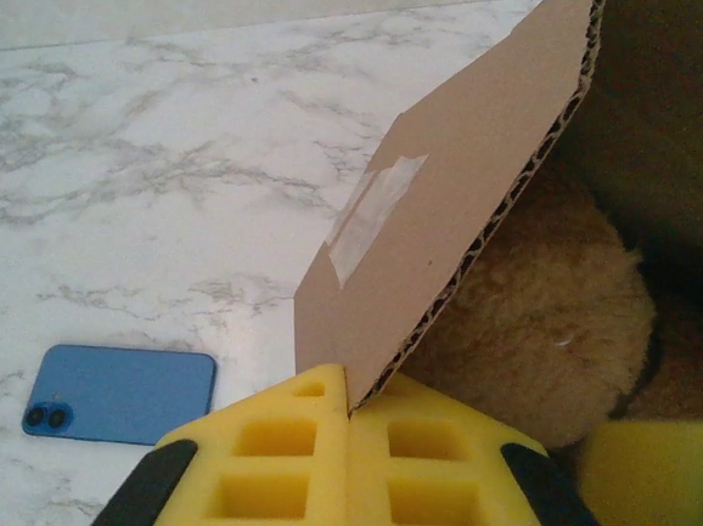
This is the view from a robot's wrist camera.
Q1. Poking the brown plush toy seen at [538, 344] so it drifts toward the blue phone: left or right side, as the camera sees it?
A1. right

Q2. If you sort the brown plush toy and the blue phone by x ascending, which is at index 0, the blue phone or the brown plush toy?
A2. the blue phone

